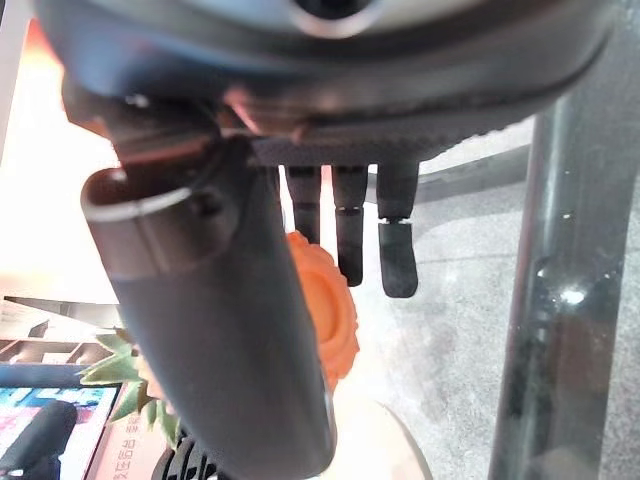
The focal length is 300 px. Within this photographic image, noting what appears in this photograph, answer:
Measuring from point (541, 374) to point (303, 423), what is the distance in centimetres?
17.3

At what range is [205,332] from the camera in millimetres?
61

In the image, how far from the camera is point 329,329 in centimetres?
8.9

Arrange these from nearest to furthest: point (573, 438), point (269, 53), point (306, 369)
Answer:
point (269, 53), point (306, 369), point (573, 438)

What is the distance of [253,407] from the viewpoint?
6.8cm

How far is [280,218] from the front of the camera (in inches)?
2.70

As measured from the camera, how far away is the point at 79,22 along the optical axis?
0.05 m

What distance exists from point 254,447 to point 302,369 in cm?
2.1

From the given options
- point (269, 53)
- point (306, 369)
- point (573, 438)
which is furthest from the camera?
point (573, 438)

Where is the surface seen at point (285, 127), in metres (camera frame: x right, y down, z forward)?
(-0.007, -0.025, 0.062)

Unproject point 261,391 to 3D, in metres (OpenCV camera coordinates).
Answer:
(-0.013, 0.032, 0.067)

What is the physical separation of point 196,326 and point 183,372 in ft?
0.04

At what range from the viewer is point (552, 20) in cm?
6.0

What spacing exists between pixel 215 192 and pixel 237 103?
18mm

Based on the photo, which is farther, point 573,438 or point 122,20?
point 573,438

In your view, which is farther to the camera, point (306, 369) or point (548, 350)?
point (548, 350)

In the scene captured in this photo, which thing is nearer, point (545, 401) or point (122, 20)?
point (122, 20)

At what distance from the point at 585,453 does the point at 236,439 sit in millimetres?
186

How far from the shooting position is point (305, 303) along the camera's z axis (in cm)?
7.6

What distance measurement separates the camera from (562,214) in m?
0.18

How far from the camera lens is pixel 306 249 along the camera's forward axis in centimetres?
9.2

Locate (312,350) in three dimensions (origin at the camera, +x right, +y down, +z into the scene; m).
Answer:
(-0.001, 0.025, 0.075)

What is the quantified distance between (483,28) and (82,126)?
0.08 m
